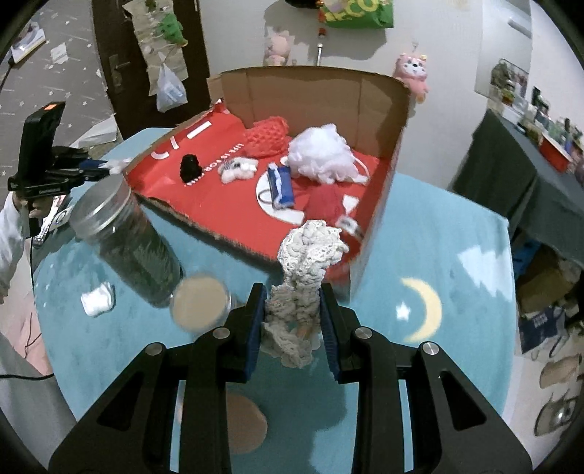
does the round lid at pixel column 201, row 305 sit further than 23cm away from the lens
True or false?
false
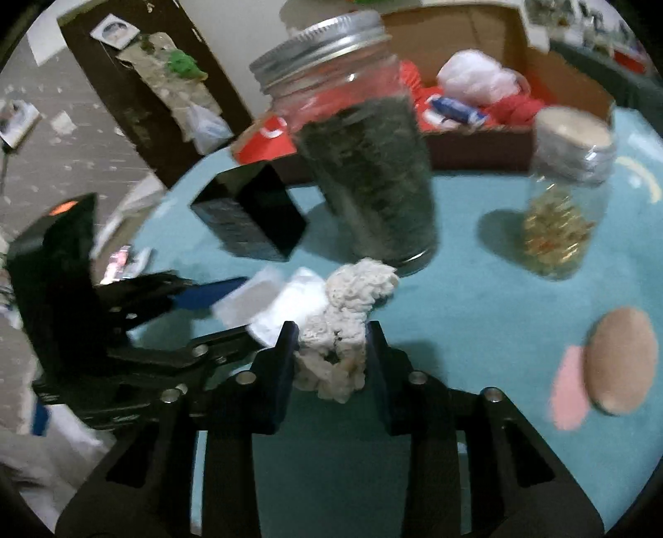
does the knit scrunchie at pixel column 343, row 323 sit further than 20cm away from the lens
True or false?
false
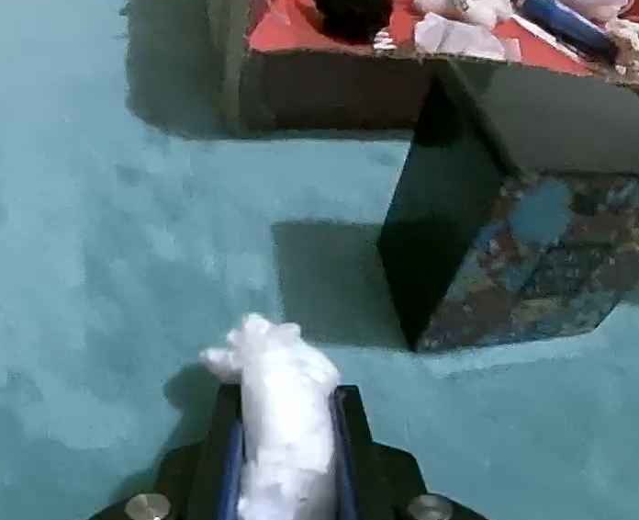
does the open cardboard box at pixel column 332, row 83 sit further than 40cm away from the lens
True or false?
false
